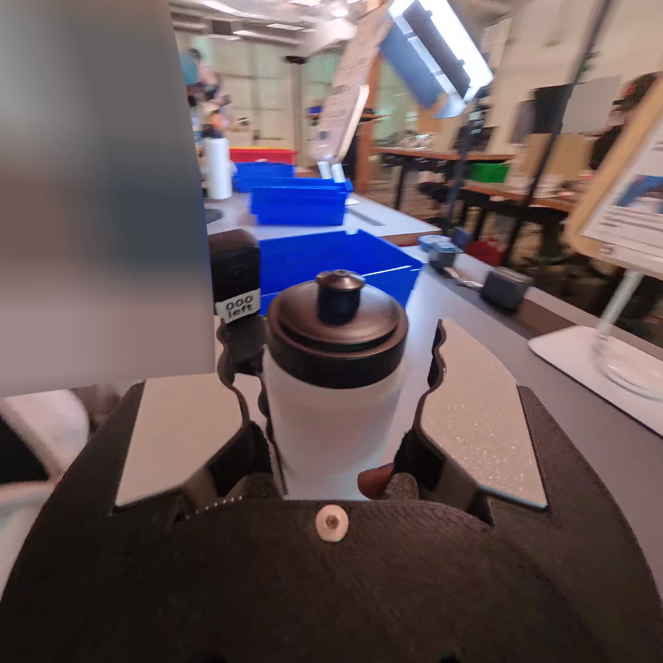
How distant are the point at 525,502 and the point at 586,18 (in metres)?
5.978

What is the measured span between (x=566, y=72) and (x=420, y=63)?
15.810ft

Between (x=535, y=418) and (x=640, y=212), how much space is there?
450 mm

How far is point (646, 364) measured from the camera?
1.351 feet

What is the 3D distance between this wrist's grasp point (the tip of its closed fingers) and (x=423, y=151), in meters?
2.749

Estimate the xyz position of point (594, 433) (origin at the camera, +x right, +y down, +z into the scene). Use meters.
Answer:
(0.303, 0.118, 0.321)

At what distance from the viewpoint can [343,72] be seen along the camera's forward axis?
1020 mm

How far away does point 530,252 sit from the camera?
284.8cm

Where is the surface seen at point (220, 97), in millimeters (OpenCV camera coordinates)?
(-273, -573, 682)

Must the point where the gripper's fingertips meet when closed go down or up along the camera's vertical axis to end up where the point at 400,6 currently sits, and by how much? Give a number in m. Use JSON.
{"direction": "up", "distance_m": 0.690}

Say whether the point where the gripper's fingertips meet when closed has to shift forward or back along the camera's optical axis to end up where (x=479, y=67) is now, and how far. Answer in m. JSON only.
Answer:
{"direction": "forward", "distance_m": 0.513}

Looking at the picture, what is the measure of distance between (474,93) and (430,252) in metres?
0.389

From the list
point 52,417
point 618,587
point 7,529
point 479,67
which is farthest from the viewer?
point 479,67

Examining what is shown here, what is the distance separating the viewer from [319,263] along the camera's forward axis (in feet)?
1.953

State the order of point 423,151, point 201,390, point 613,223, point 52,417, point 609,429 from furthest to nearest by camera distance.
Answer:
point 423,151, point 613,223, point 609,429, point 52,417, point 201,390

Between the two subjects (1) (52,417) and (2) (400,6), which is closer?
(1) (52,417)

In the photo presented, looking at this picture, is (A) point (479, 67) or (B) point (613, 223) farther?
(A) point (479, 67)

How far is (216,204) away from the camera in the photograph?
1.021 m

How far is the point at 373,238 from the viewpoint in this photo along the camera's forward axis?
569 mm

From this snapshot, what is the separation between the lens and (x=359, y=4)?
4401 millimetres

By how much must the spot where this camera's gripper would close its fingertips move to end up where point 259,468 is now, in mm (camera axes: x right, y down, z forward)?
(-38, 83, 8)

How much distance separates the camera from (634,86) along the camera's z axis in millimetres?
1623

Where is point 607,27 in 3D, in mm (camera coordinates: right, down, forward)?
(3173, -3499, 3201)

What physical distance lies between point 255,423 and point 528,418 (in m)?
0.132

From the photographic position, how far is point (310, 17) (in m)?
4.837

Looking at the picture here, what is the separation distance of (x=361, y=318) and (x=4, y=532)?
0.209m

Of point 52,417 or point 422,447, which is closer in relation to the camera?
point 422,447
